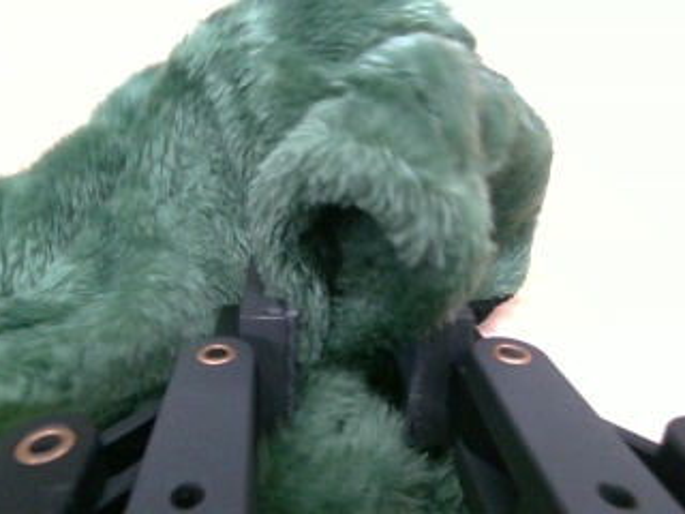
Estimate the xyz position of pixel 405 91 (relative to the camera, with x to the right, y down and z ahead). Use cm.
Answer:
(1.0, -2.6, 7.4)

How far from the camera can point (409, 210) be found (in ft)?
0.228

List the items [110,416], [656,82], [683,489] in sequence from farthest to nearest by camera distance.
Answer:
[656,82] → [110,416] → [683,489]

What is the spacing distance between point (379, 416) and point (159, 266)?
0.166 feet

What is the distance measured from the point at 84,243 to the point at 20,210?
1.6cm

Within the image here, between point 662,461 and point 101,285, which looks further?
point 101,285

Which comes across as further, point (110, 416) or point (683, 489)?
point (110, 416)

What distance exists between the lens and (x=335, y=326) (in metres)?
0.086

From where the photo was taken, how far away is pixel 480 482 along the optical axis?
68 mm

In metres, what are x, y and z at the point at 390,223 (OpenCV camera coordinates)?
(0.007, -0.005, 0.070)

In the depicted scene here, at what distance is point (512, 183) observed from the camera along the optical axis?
0.094m

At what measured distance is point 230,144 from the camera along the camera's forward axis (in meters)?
0.089

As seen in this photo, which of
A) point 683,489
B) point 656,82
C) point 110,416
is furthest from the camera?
point 656,82

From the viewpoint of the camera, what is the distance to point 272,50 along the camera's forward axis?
3.33 inches

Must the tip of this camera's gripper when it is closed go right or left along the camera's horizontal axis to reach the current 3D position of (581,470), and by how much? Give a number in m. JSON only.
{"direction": "right", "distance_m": 0.028}

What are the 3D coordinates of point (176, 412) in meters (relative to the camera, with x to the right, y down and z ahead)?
(-0.022, 0.021, 0.060)

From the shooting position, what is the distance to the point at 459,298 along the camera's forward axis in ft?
0.248

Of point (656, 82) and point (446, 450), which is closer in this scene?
point (446, 450)

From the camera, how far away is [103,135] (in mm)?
94

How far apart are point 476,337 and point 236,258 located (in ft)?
0.155

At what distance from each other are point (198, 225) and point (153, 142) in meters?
0.020

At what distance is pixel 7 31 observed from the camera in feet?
0.721

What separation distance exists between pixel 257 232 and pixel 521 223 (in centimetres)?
6.2

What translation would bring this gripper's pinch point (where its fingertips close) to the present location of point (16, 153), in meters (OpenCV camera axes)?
(-0.131, -0.049, 0.065)

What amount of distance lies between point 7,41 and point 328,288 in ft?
0.782

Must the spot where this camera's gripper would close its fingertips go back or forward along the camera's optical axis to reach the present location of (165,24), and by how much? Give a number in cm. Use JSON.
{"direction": "forward", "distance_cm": 10.4}

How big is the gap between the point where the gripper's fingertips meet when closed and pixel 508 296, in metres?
0.047
